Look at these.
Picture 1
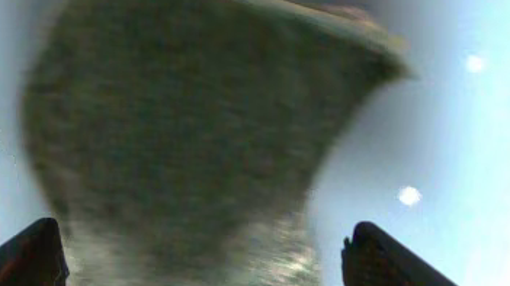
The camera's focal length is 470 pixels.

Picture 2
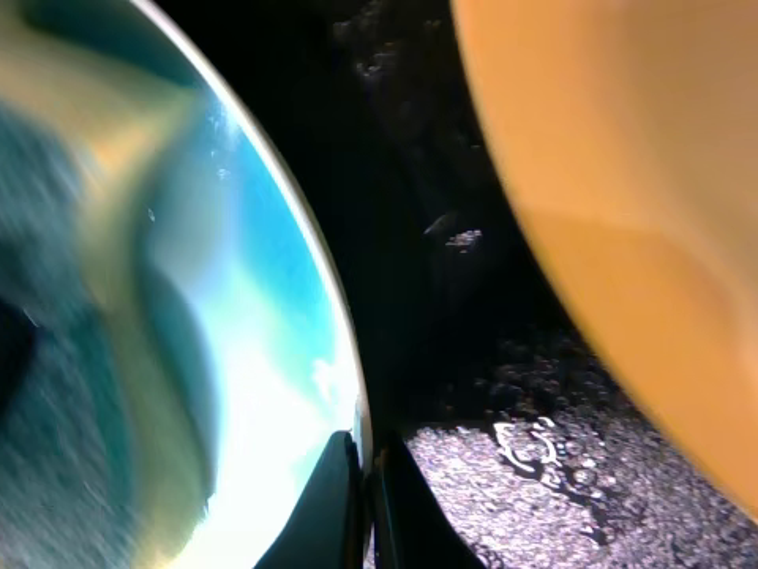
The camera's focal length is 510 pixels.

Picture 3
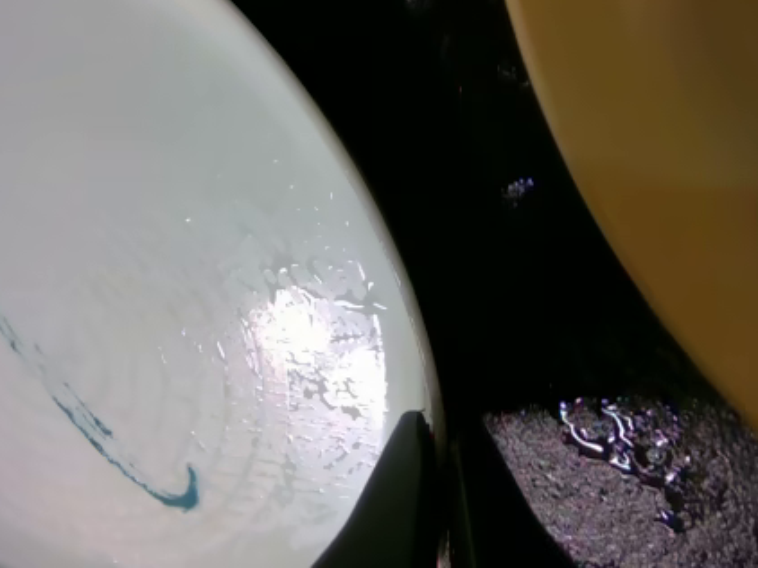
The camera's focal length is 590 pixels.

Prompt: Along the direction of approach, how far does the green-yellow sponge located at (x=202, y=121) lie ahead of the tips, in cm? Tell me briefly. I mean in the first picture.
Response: It's 1 cm.

